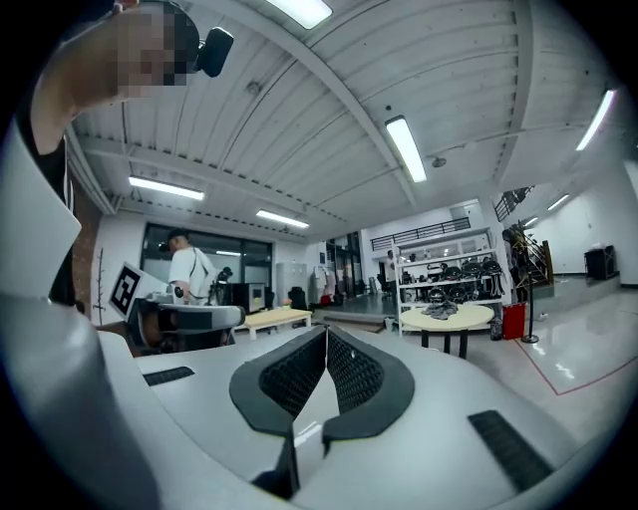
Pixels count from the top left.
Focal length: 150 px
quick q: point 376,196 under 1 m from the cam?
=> no
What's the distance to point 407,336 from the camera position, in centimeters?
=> 251.9 cm
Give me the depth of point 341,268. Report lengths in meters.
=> 6.629 m
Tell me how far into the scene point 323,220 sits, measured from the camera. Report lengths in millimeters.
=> 3627 mm
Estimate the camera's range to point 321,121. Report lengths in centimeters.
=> 131.3 cm
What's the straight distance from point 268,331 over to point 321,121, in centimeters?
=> 421.9 cm
